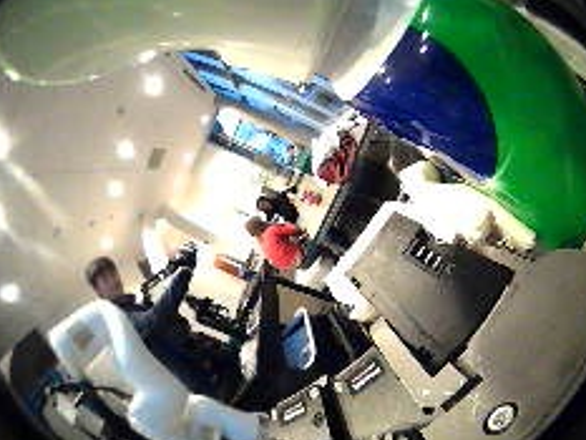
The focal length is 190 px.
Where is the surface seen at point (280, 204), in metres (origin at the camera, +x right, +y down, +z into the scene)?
(-0.179, -0.210, 2.721)

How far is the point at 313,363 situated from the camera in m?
0.670

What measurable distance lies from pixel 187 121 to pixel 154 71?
1.848 meters

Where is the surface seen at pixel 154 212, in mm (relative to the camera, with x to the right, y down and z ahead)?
(-3905, -94, 4694)

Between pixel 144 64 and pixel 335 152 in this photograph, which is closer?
pixel 335 152

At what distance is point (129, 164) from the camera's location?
10.128ft

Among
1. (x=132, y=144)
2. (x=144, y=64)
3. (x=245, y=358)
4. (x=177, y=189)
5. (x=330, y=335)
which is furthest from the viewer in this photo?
(x=177, y=189)

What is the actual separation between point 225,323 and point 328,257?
4.032 ft

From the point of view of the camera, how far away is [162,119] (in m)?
3.363

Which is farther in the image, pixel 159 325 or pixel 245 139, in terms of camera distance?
pixel 245 139

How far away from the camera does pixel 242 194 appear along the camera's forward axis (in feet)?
18.679

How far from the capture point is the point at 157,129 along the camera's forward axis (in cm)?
336.7

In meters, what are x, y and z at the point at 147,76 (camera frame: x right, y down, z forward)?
(-2.747, -2.534, 2.321)

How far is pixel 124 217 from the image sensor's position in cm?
358.1

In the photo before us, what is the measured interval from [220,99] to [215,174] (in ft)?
7.963

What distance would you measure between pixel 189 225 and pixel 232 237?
1.420 metres

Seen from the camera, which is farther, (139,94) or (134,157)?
(134,157)

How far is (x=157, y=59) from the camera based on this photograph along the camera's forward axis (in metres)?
2.263

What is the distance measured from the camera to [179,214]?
5.496 metres

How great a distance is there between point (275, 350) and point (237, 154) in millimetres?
5710

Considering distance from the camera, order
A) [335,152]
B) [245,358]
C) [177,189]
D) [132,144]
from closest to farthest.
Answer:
[245,358]
[335,152]
[132,144]
[177,189]

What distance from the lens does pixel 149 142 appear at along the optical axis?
334.8 cm

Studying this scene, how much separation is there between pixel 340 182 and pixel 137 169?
438.2cm
